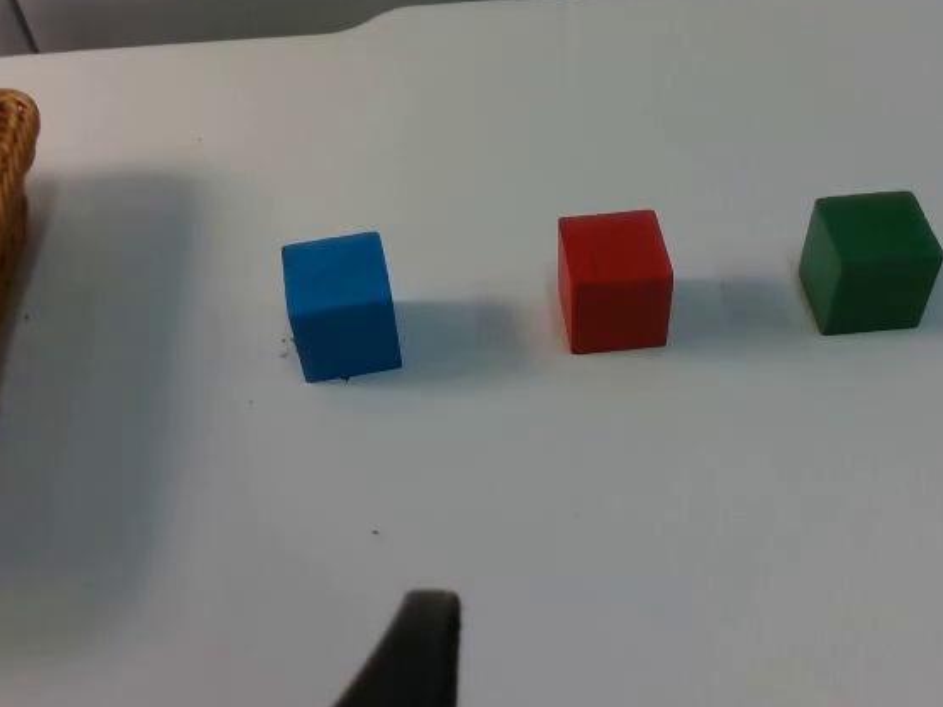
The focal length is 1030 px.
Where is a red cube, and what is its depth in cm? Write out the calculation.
Position in the image: (614, 278)
Endpoints: (609, 214), (621, 349)
Size in pixels = sqrt((621 - 609)**2 + (349 - 214)**2) = 136 px
Physical size ~ 6.8 cm
Distance from the camera = focal length * physical size / size in pixels = 1030 * 6.8 / 136 = 51.5 cm
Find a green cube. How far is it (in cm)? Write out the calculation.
Position in the image: (872, 261)
Endpoints: (865, 193), (877, 331)
Size in pixels = sqrt((877 - 865)**2 + (331 - 193)**2) = 139 px
Physical size ~ 6.9 cm
Distance from the camera = focal length * physical size / size in pixels = 1030 * 6.9 / 139 = 51.1 cm
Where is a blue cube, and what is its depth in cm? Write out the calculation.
Position in the image: (341, 306)
Endpoints: (329, 237), (351, 376)
Size in pixels = sqrt((351 - 329)**2 + (376 - 237)**2) = 141 px
Physical size ~ 7.0 cm
Distance from the camera = focal length * physical size / size in pixels = 1030 * 7.0 / 141 = 51.1 cm
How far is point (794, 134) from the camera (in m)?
0.643
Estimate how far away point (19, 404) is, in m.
0.523
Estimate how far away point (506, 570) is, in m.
0.448
